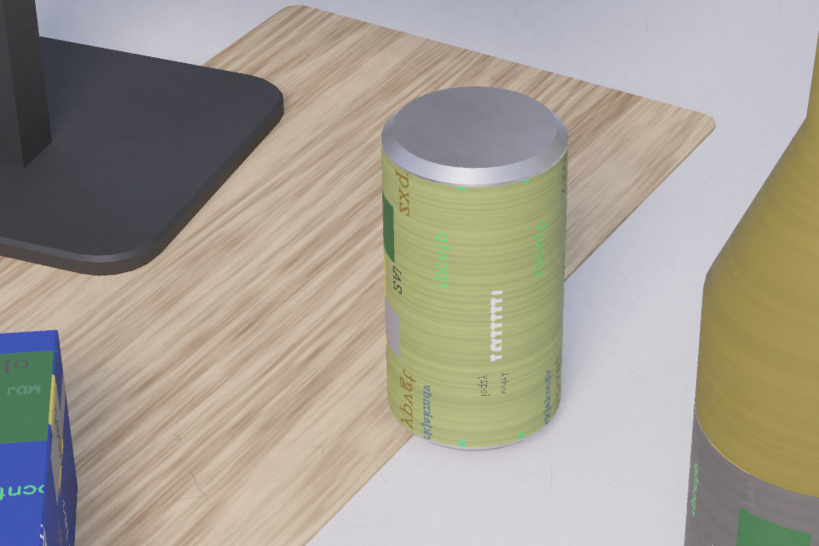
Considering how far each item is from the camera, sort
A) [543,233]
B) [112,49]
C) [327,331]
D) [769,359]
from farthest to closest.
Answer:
1. [112,49]
2. [327,331]
3. [543,233]
4. [769,359]

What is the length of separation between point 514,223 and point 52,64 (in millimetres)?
369

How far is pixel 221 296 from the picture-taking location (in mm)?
898

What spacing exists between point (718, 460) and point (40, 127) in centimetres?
48.4

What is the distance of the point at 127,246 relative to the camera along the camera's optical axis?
0.911m

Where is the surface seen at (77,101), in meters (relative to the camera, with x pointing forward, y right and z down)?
(1.017, -0.155, -0.080)

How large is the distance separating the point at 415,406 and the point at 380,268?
0.122 m

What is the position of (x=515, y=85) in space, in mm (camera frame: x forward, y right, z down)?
(1044, 51, -89)

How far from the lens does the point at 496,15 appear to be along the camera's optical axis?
1.109 m

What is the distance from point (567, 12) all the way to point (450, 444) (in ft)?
1.211

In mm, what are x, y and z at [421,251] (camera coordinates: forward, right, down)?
(763, 4, -8)

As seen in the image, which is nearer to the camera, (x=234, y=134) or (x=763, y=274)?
(x=763, y=274)

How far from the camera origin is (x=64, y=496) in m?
0.741

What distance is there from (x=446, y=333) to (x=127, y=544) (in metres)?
0.135

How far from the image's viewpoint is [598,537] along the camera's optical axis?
0.771 meters

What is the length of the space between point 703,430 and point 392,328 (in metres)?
0.238

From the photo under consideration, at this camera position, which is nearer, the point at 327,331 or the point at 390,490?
the point at 390,490

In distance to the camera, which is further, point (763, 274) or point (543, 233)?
point (543, 233)

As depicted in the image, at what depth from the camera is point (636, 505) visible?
785 mm

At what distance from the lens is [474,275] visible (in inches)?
30.00

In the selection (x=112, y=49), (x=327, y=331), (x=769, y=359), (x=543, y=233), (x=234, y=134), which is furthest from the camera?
(x=112, y=49)

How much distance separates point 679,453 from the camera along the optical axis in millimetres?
810

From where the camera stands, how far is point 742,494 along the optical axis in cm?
56.7
